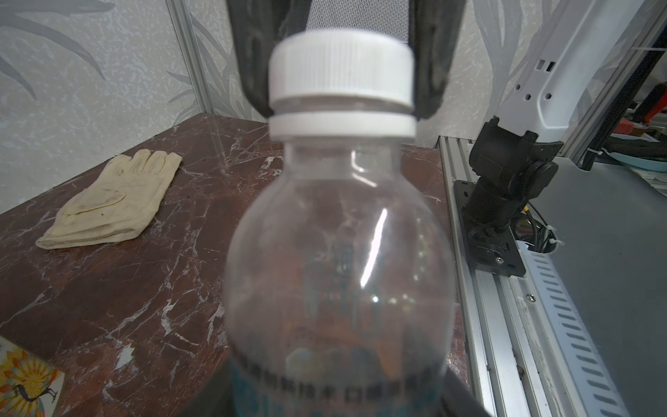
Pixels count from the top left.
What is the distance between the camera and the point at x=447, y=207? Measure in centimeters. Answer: 43.2 centimeters
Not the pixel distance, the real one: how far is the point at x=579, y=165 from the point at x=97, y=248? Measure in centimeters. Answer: 93.8 centimeters
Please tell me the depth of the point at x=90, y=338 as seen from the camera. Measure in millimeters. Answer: 248 millimeters
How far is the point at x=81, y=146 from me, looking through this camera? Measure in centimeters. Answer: 49.0 centimeters
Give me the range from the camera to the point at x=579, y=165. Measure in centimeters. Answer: 53.8 centimeters
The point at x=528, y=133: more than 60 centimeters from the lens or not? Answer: no
